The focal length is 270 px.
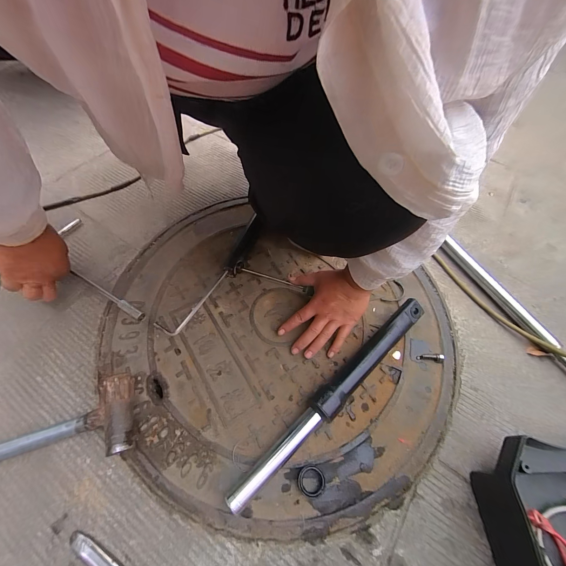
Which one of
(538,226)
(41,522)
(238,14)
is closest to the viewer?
(238,14)

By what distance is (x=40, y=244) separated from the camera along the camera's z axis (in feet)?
1.271

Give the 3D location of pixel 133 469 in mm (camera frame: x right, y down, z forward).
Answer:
(-199, 247, 358)

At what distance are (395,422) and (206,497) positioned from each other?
0.284m

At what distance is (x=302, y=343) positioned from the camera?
44.6cm

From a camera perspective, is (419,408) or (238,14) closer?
(238,14)

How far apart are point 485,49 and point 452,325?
467 mm

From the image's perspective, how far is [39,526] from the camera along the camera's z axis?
1.071 ft

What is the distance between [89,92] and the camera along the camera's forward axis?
0.622 ft

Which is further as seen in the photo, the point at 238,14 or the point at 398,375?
the point at 398,375

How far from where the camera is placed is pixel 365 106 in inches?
5.32

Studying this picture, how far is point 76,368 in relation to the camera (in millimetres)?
416

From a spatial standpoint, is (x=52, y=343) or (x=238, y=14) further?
(x=52, y=343)

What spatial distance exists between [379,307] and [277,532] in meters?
0.371

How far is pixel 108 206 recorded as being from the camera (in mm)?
595

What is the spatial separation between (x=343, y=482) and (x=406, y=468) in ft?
0.302

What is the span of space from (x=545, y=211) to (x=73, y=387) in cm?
104.2

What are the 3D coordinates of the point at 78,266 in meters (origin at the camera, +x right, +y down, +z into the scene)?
(-0.385, -0.031, 0.508)

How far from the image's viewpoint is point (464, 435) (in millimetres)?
404

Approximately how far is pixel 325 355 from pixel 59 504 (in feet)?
1.325

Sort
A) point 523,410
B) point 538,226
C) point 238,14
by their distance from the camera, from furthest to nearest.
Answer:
1. point 538,226
2. point 523,410
3. point 238,14

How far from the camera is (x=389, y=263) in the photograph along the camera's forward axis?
0.354m

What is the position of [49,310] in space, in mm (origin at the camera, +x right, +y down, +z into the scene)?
(-402, 47, 465)
